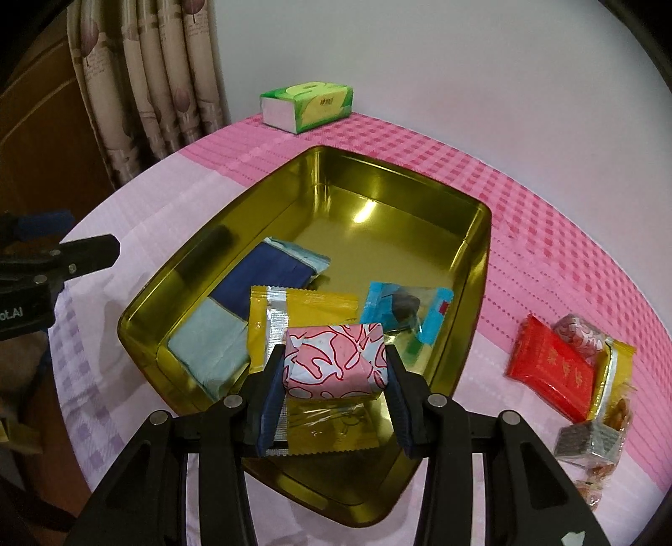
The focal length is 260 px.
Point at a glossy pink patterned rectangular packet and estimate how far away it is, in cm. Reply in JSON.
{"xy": [335, 360], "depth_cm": 10.2}
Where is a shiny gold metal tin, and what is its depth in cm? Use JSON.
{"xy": [403, 189], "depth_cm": 21.5}
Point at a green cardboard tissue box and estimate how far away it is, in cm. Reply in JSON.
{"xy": [309, 105], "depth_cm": 31.7}
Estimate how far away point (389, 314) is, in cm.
15.4
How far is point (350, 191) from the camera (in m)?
0.247
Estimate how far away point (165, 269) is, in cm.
13.6
